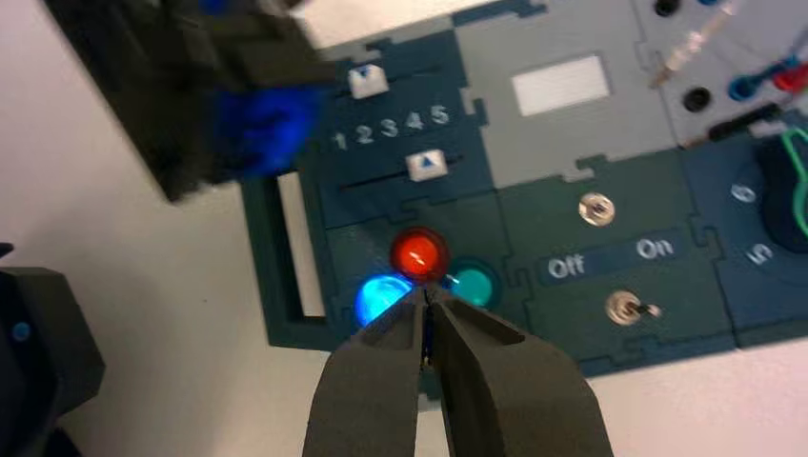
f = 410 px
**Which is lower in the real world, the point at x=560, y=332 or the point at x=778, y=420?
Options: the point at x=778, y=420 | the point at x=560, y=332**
the point at x=778, y=420

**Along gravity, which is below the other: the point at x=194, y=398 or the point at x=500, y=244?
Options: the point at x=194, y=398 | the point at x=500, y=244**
the point at x=194, y=398

